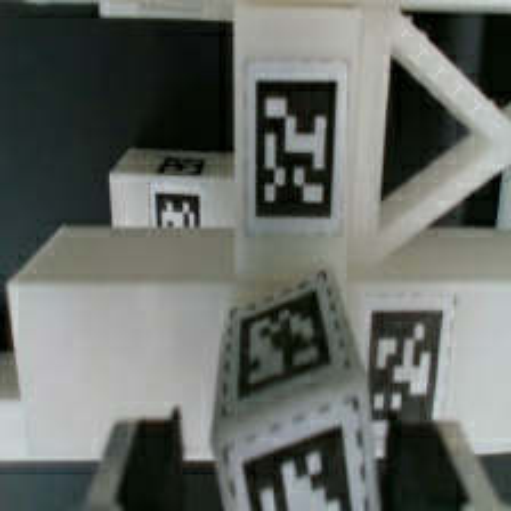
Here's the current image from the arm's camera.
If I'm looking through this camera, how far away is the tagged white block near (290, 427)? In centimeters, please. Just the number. 6.8
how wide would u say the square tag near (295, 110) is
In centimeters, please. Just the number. 2.4
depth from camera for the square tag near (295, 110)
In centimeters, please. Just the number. 8.8
